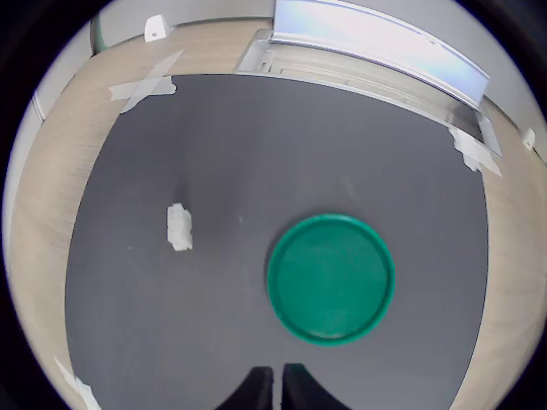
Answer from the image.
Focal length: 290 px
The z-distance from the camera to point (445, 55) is 23 cm.
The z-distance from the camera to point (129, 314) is 17 cm.
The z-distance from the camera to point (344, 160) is 22 cm.
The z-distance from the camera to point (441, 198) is 21 cm.
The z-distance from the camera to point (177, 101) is 24 cm.
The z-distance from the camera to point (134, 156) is 22 cm.
